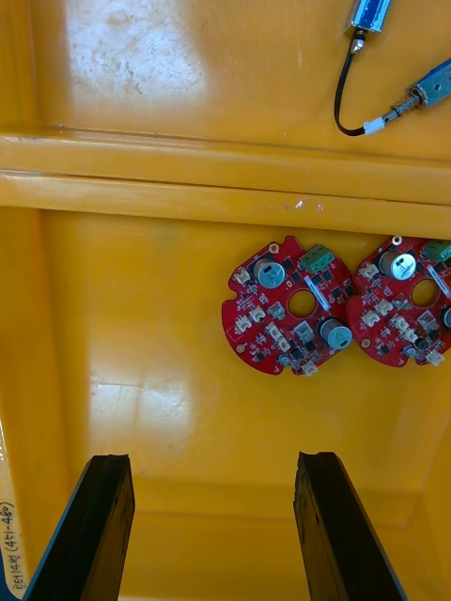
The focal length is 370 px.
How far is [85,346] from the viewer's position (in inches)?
10.47

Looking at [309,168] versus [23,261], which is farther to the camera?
[23,261]

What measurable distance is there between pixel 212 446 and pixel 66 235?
196mm

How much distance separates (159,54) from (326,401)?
25.5 centimetres

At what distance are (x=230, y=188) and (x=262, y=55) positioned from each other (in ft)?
0.303

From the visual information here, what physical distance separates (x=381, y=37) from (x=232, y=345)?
0.196 meters

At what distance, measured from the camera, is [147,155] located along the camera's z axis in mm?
161

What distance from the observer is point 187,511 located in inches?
12.76

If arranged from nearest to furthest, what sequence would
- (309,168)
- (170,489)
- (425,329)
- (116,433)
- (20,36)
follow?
1. (309,168)
2. (20,36)
3. (425,329)
4. (116,433)
5. (170,489)

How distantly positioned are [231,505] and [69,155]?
12.00 inches

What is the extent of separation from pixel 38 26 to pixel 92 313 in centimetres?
16.9

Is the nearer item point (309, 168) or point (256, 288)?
point (309, 168)

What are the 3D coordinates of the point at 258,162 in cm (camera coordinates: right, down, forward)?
(1.9, -5.6, 16.2)

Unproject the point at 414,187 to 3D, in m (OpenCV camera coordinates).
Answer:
(0.088, -0.046, 0.163)

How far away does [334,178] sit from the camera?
0.533 feet

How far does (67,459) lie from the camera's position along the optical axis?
1.000 feet

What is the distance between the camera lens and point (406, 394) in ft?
0.910

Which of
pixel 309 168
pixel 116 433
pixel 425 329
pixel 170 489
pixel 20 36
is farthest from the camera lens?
pixel 170 489

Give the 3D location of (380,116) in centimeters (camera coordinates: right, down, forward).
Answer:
(9.4, -10.1, 21.1)

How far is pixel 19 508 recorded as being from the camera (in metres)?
0.241

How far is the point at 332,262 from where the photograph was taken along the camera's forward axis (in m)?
0.238

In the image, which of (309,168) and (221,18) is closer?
(309,168)

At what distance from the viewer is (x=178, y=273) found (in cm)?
24.5
